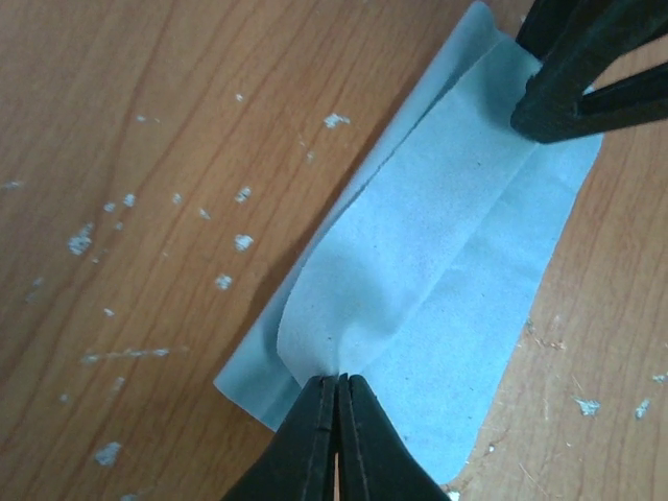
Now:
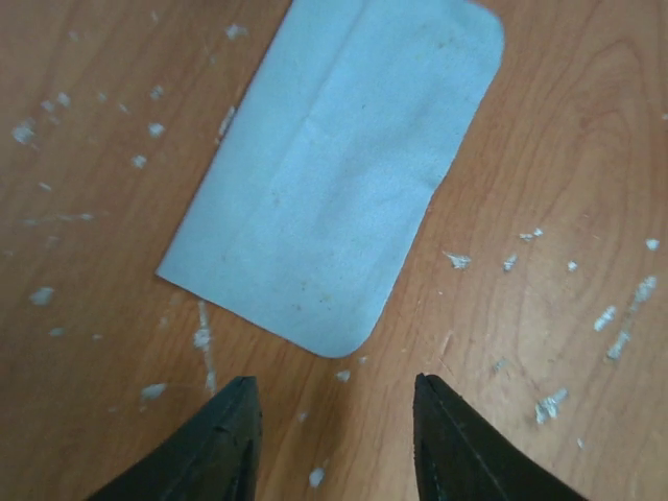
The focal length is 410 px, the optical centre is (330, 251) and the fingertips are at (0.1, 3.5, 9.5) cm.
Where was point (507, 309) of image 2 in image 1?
[640, 464]
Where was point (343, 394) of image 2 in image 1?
out of view
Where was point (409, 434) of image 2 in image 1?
out of view
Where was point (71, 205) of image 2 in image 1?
[143, 337]
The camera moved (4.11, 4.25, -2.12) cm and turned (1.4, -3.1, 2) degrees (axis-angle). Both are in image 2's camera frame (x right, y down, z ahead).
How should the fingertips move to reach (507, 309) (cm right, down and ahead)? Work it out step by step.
Same point in image 1: (640, 464)
Lens distortion: small
Corrected for the turn = (640, 464) rotated by (-1.4, 3.1, -2) degrees = (689, 475)
Disparity in x = 689 - 507 = 182 px
Pixels from centre = 689 - 330 = 359 px
Depth = (focal length * move right - pixels from centre * move ahead) / disparity = (410 * 4.11 - 359 * (-2.12)) / 182 = (1685.1 - (-761.08)) / 182 = 2446.18 / 182 = 13.4 cm
Right of the camera = (x - centre x) * depth / focal length = (507 - 330) * 13.4 / 410 = 5.8 cm
Down from the camera = (y - centre y) * depth / focal length = (309 - 251) * 13.4 / 410 = 1.9 cm
Offset = (right, down, depth) - fingertips = (5.8, 1.9, 13.4) - (0.1, 3.5, 9.5) = (5.7, -1.6, 3.9) cm
Would the fingertips close on that exact spot? no
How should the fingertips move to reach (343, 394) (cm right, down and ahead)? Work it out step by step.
Same point in image 1: out of view, so can't triangulate
Depth: about 12.6 cm
Right of the camera = (x - centre x) * depth / focal length = (343 - 330) * 12.6 / 410 = 0.4 cm
Down from the camera = (y - centre y) * depth / focal length = (394 - 251) * 12.6 / 410 = 4.4 cm
Offset = (right, down, depth) - fingertips = (0.4, 4.4, 12.6) - (0.1, 3.5, 9.5) = (0.3, 0.9, 3.1) cm
Would the fingertips close on that exact spot? no
